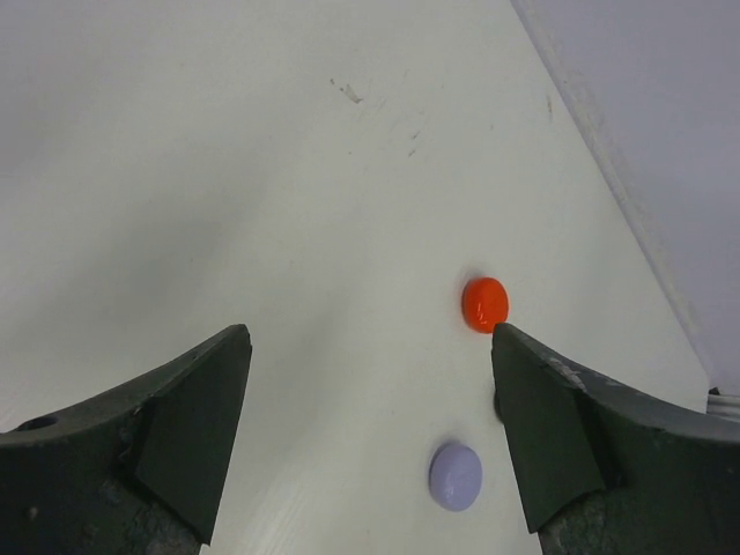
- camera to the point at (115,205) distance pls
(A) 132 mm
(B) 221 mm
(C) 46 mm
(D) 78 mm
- (B) 221 mm
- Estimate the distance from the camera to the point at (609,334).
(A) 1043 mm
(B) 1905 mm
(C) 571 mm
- (C) 571 mm
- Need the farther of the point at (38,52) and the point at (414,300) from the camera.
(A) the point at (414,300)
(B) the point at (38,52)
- (A) the point at (414,300)
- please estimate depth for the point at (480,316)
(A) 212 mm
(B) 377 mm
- (B) 377 mm
